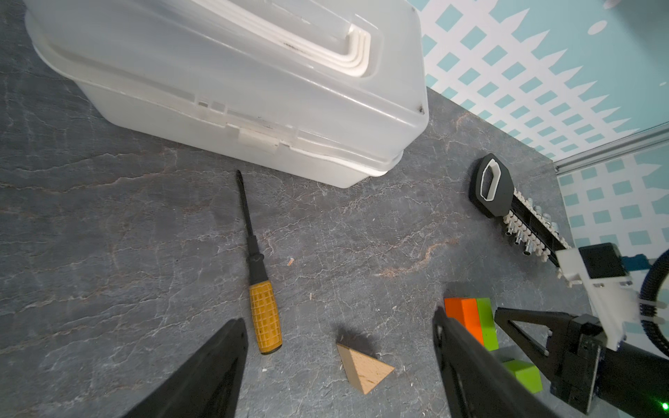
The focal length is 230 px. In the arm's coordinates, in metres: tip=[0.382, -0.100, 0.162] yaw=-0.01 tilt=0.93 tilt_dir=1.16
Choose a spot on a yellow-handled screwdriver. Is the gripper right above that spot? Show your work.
Yellow-handled screwdriver: pixel (263, 315)
Spot straight below the gripper: (268, 315)
Offset right in the image ~ -0.003 m
Offset up in the image ~ 0.000 m
Image right, in the arm's axes = (cos(yaw), sin(yaw)) = (cos(-0.01), sin(-0.01)) = (1.000, -0.010)
Image up, in the arm's axes = (-sin(yaw), cos(yaw)) = (0.010, 1.000)
Move = offset right * image right + offset up * image up = -0.003 * (1.000, -0.010) + 0.000 * (0.010, 1.000) = (-0.003, 0.000) m
New position = tip + move = (0.382, -0.100) + (-0.003, 0.000) = (0.379, -0.100) m
Length of the move = sqrt((-0.003)**2 + 0.000**2) = 0.003 m
Lined up (within 0.02 m)? 0.003 < 0.02, so yes
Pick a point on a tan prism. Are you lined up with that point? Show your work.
Tan prism: pixel (366, 368)
Spot straight below the gripper: (268, 315)
Offset right in the image ~ 0.095 m
Offset up in the image ~ -0.045 m
Image right, in the arm's axes = (cos(yaw), sin(yaw)) = (cos(-0.01), sin(-0.01)) = (1.000, -0.010)
Image up, in the arm's axes = (-sin(yaw), cos(yaw)) = (0.010, 1.000)
Move = offset right * image right + offset up * image up = 0.095 * (1.000, -0.010) + (-0.045) * (0.010, 1.000) = (0.095, -0.046) m
New position = tip + move = (0.382, -0.100) + (0.095, -0.046) = (0.477, -0.146) m
Length of the move = sqrt(0.095**2 + (-0.046)**2) = 0.106 m
Lined up (within 0.02 m)? 0.106 >= 0.02, so no
